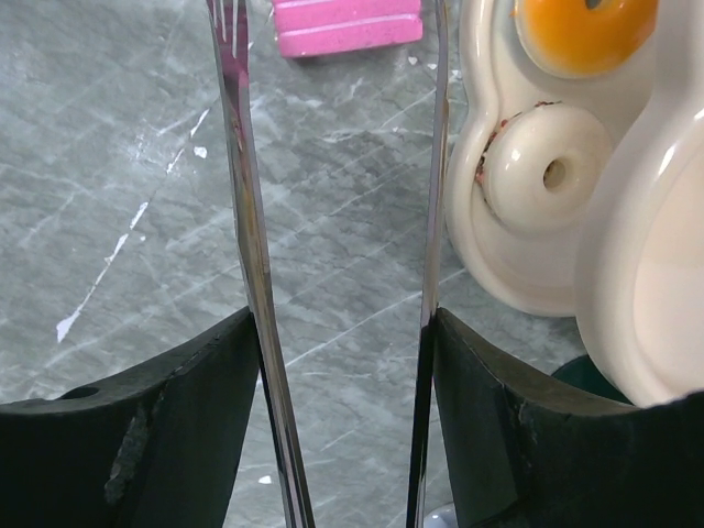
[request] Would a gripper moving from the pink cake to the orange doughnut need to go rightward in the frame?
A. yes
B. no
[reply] A. yes
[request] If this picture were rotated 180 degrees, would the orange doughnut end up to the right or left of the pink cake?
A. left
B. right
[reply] A. left
